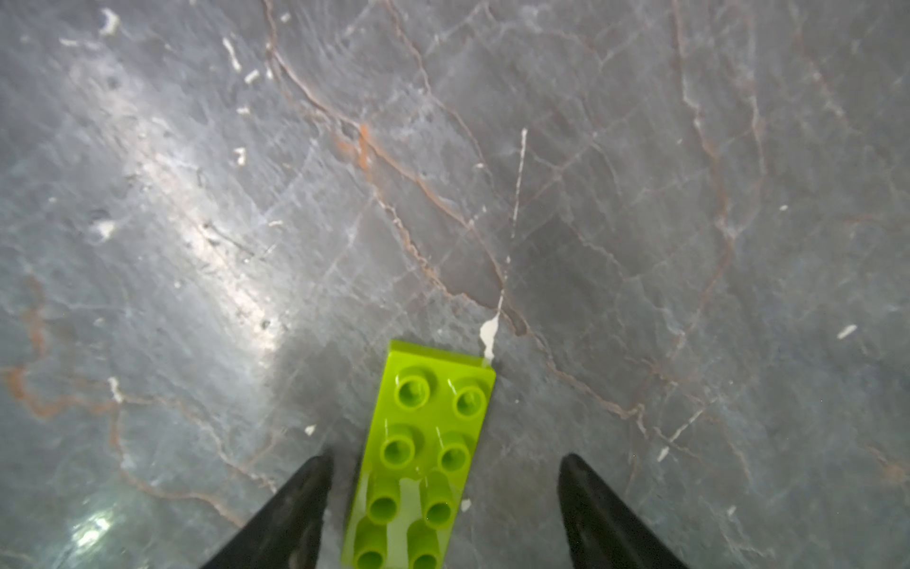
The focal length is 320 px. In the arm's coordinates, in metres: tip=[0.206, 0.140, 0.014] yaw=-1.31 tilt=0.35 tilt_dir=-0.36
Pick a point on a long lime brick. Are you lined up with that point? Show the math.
Long lime brick: at (424, 453)
Going straight down, the gripper lands at: (448, 464)
Gap right in the picture ≈ -0.007 m
Gap up in the picture ≈ 0.006 m
Picture right, in the arm's axes = (cos(yaw), sin(yaw)) = (cos(-1.31), sin(-1.31)) = (0.258, -0.966)
Picture up, in the arm's axes = (-sin(yaw), cos(yaw)) = (0.966, 0.258)
Move = gap right × picture right + gap up × picture up = -0.007 × (0.258, -0.966) + 0.006 × (0.966, 0.258) = (0.004, 0.008) m
Target = tip + move = (0.206, 0.140) + (0.004, 0.008) = (0.210, 0.148) m
Length of the move = √(0.004² + 0.008²) = 0.009 m
Lined up (within 0.02 m)? 0.009 < 0.02, so yes
